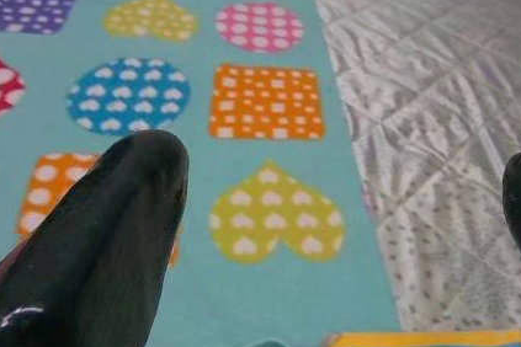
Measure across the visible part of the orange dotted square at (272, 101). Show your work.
Physical size ~ 13.2 cm
Endpoints: (212, 101), (321, 102)
Size in the image = sqrt((321 - 212)**2 + (102 - 101)**2) = 109 px
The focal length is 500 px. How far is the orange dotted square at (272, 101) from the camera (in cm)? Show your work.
Depth = focal length * physical size / size in the image = 500 * 13.2 / 109 = 60.6 cm
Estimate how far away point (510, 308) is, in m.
0.454
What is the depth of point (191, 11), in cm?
72.1
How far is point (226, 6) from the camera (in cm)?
74.7
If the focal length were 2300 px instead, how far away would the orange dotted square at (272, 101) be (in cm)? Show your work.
Depth = focal length * physical size / size in the image = 2300 * 13.2 / 109 = 278.5 cm
